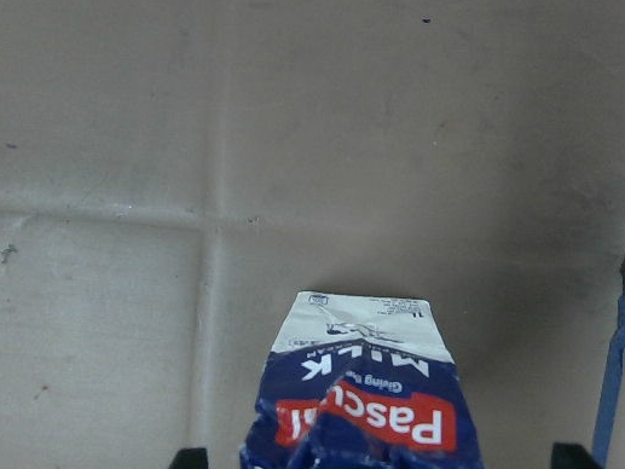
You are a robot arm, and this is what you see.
Question: I need to know if the spot at 82,455 is closer than 0.6 metres to the camera.
Answer: yes

Question: Now find how far the spot at 293,163 is from the carton near 363,450. [metres]
Answer: roughly 0.199 metres

Question: what depth is the carton near 363,450 at
[metres]
Answer: About 0.141 metres from the camera.

Question: depth from camera for the spot at 545,221
[metres]
Answer: About 0.307 metres from the camera.

Question: Now find how far the spot at 192,212 is from the spot at 143,312. [metres]
Answer: About 0.066 metres apart.

Question: Give me the direct distance from the spot at 82,455 to the spot at 272,305. [metres]
Answer: I get 0.151 metres.

Question: Say the depth of the spot at 272,305. [metres]
Answer: Roughly 0.324 metres.

